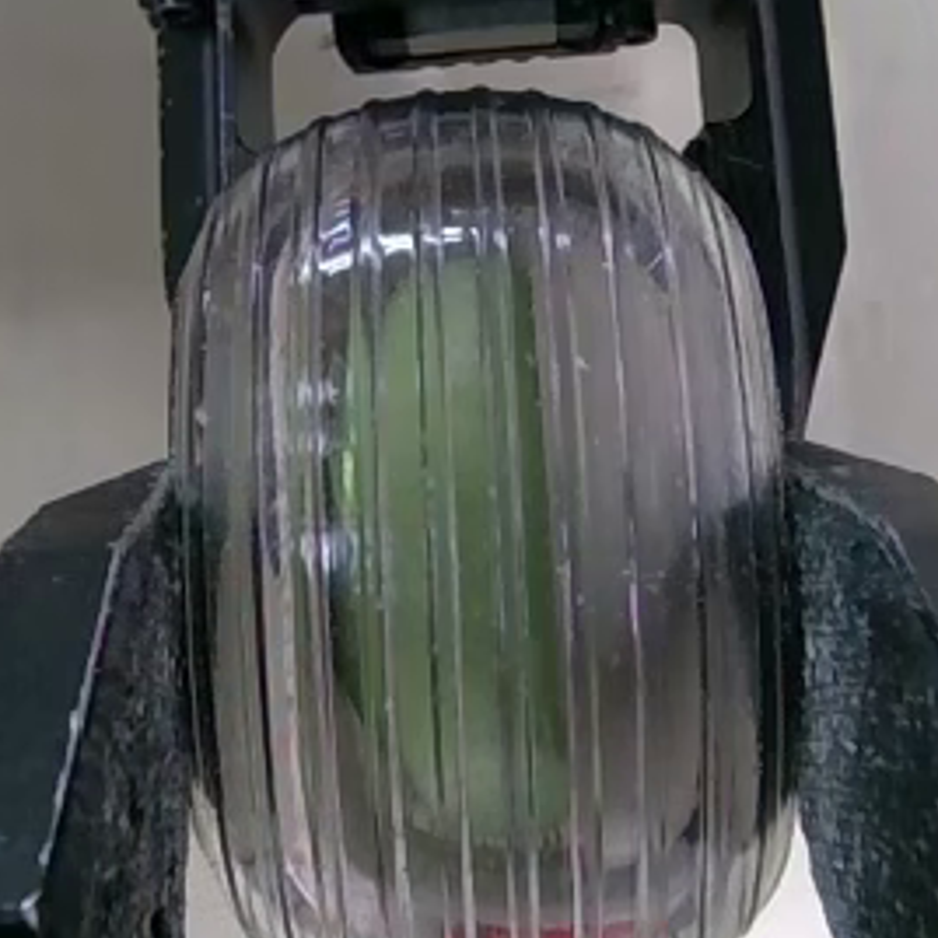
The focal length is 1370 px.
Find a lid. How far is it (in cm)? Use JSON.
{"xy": [470, 589], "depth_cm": 8.2}
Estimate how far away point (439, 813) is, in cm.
8.3
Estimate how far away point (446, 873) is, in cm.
8.3
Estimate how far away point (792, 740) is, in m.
0.09
